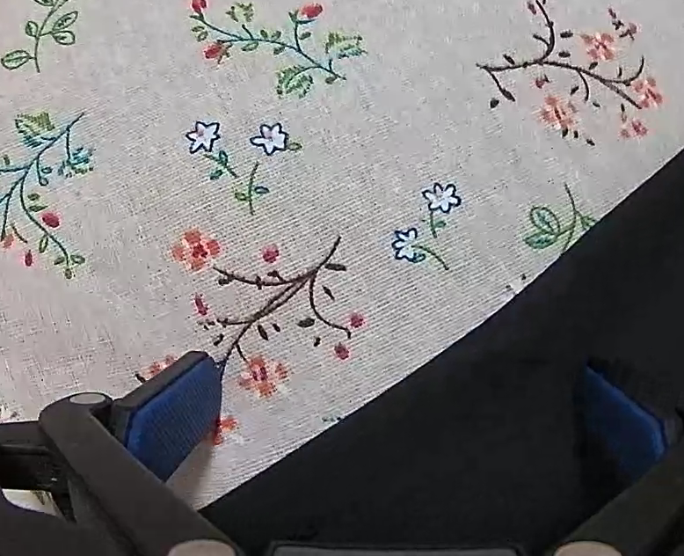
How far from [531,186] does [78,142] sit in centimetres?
9.7

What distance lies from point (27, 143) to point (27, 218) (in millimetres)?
19

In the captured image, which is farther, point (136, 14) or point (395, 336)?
point (136, 14)

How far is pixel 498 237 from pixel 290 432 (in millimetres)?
54

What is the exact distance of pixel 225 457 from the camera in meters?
0.115

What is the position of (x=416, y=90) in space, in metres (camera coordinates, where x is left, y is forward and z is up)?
(-0.016, 0.136, 0.040)

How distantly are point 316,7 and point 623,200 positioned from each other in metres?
0.082

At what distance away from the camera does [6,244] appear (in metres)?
0.129

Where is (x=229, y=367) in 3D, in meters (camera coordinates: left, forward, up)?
(0.021, 0.120, -0.016)

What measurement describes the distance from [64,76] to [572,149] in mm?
117

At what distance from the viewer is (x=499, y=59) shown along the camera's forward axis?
0.455 feet

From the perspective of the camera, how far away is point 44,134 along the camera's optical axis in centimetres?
13.7

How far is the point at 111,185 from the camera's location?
13.2cm

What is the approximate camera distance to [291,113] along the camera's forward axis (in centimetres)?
13.6

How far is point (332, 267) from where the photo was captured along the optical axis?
0.409 ft

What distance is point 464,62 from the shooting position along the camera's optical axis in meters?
0.138

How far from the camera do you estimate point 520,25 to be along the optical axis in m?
0.141

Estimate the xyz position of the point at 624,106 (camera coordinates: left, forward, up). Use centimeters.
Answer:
(-6.3, 13.4, 3.8)
